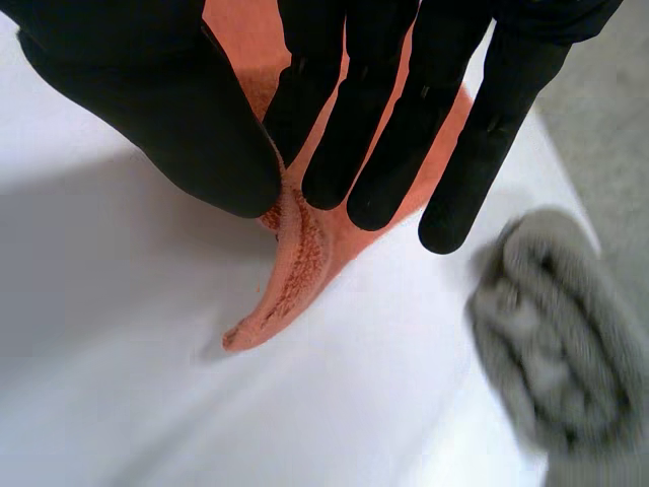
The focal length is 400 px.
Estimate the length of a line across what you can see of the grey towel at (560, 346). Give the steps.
Physical size ≈ 19.3 cm
Edges: (500, 237), (619, 451)
Size in pixels = √((619 - 500)² + (451 - 237)²) = 245 px
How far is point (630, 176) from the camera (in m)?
0.56
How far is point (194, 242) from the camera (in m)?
0.19
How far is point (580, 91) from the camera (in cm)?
55.5
